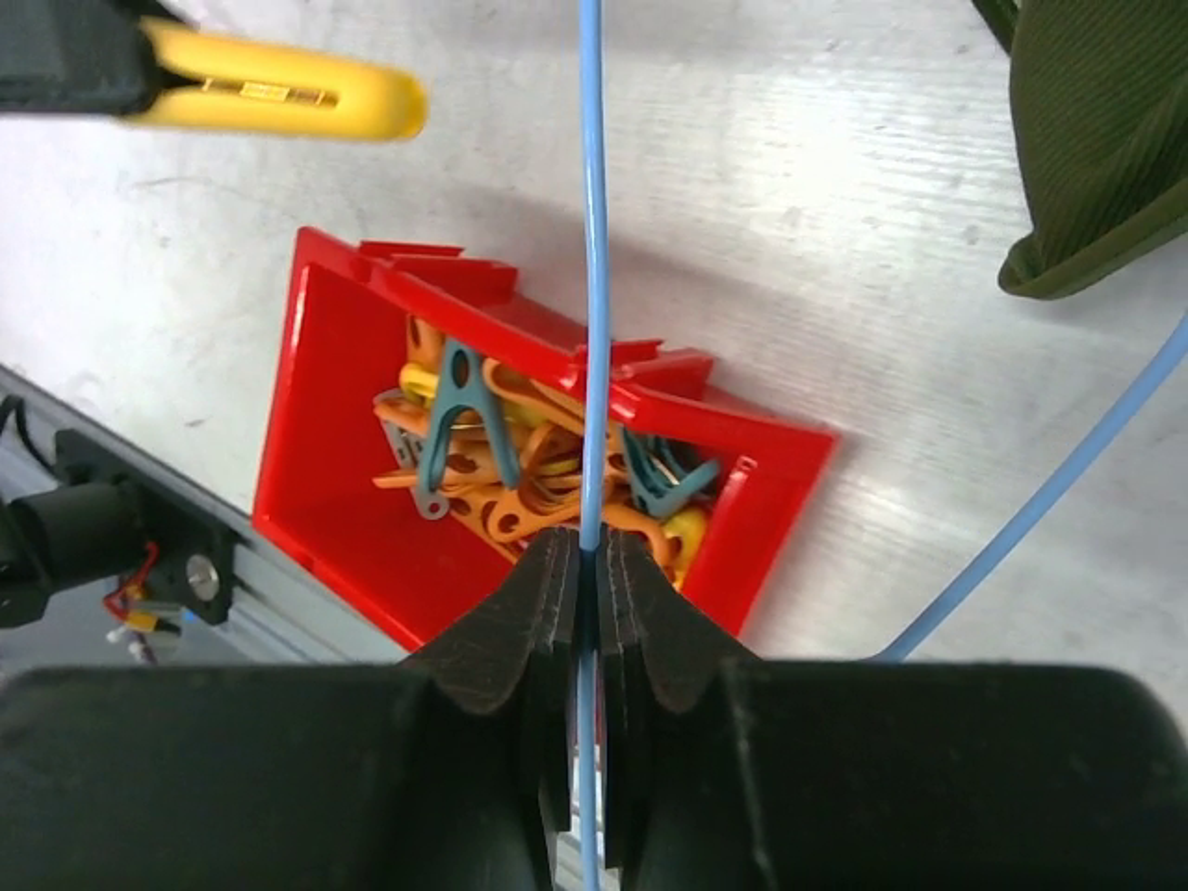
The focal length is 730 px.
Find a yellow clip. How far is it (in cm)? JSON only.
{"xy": [236, 84], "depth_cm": 12.3}
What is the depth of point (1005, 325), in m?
0.205
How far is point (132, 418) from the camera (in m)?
0.471
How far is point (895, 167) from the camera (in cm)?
21.3
